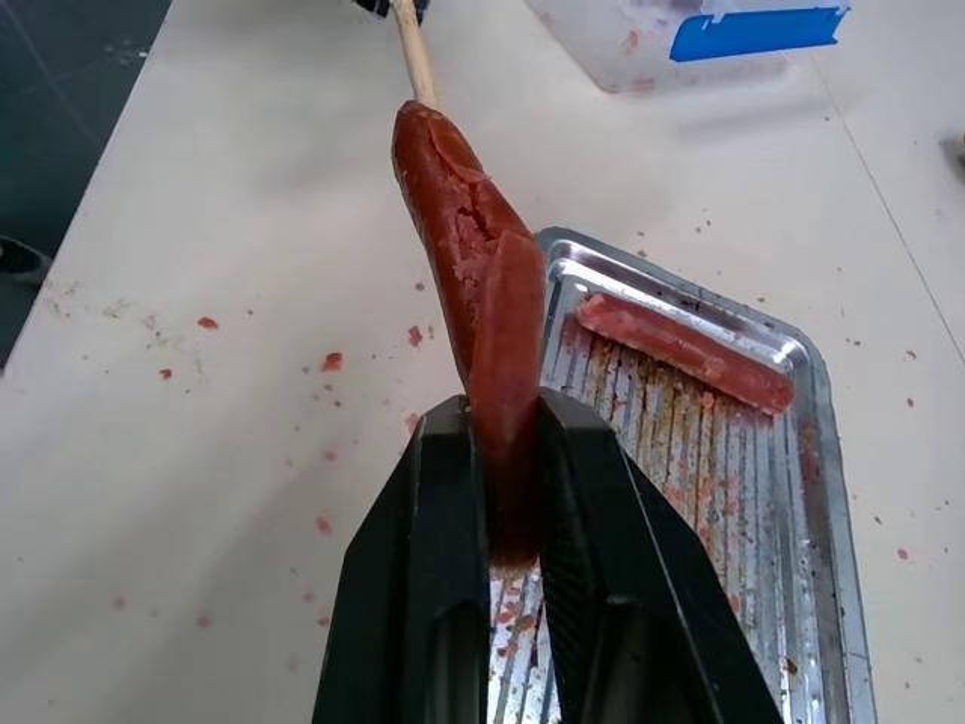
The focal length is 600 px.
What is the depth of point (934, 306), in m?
0.313
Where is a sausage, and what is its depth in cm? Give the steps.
Position in the image: (624, 323)
Edges: (583, 302), (791, 400)
Size in the image = √((791 - 583)² + (400 - 302)²) = 230 px
Real size ≈ 9.1 cm
Distance from the camera = focal length × real size / size in the image = 600 × 9.1 / 230 = 23.7 cm
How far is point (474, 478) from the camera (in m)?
0.070
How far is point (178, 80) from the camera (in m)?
0.235
